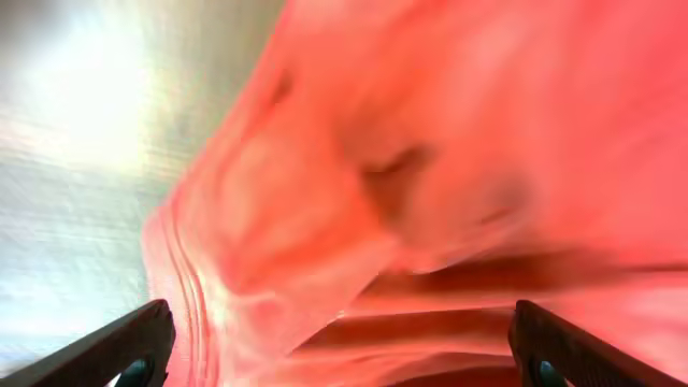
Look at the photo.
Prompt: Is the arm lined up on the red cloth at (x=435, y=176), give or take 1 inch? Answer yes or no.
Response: No

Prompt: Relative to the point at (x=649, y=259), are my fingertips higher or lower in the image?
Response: Lower.

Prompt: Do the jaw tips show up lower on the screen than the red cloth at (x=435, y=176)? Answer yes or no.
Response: Yes.

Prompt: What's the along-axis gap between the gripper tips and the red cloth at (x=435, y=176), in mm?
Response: Approximately 75 millimeters.

